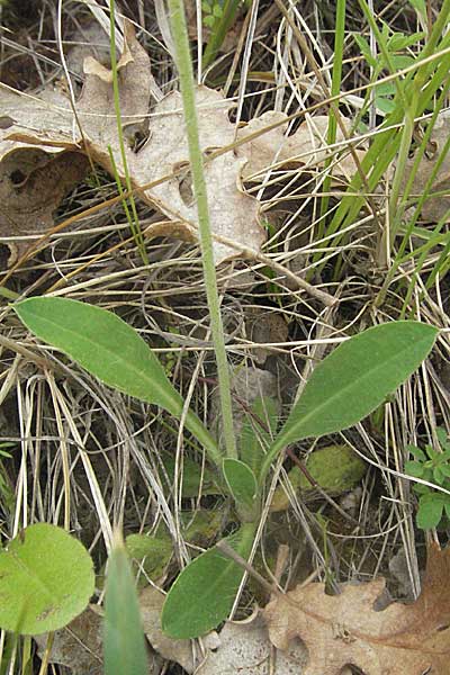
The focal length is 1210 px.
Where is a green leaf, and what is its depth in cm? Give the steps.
Location: (108, 353)
Endpoints: (29, 299), (221, 455)
Size in pixels = sqrt((221 - 29)^2 + (455 - 299)^2) = 247 px
Physical size: about 6.7 cm
Distance from the camera = focal length * physical size / size in pixels = 1210 * 6.7 / 247 = 32.8 cm
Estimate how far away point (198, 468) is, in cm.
36.5
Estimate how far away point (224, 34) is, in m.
0.415
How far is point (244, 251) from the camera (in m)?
0.359
